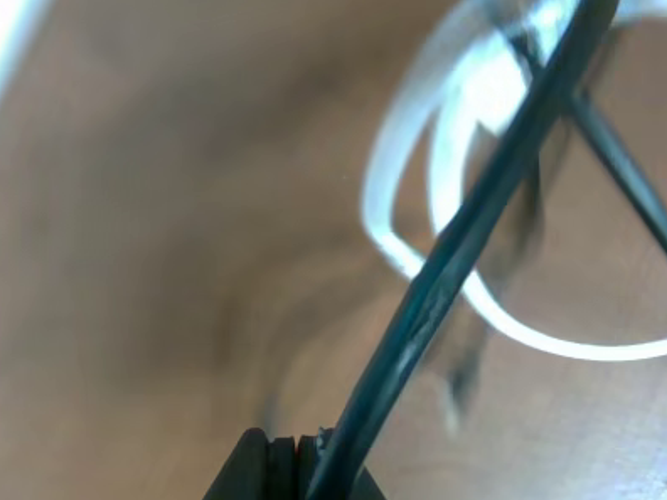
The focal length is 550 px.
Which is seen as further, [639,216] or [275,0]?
[275,0]

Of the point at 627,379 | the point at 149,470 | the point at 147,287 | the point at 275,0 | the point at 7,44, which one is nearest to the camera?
the point at 627,379

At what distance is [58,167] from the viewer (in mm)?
359

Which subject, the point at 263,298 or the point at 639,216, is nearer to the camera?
the point at 639,216

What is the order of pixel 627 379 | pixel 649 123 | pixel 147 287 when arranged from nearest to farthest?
pixel 627 379
pixel 649 123
pixel 147 287

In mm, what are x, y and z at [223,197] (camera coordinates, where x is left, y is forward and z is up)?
(66, 324, 31)

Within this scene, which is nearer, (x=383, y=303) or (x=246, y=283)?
(x=383, y=303)

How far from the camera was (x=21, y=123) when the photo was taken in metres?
0.38

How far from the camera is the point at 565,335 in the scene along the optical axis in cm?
26.4

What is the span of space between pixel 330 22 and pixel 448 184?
0.410ft

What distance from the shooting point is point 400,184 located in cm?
29.9

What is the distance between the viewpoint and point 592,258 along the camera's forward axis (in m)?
0.27

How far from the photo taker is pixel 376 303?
0.29m

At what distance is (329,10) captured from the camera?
334mm

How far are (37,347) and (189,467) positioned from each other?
12.9 cm

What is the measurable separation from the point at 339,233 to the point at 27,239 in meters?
0.21

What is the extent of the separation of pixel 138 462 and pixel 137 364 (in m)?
0.06

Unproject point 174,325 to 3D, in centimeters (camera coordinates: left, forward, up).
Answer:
(9.3, 31.3, -4.4)

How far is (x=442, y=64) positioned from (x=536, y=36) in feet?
0.16

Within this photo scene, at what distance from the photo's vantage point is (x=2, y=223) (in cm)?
36.1

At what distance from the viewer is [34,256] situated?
13.73 inches

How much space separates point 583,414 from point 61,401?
0.29m

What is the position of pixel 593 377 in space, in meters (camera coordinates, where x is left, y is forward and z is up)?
(-0.119, 0.257, -0.059)
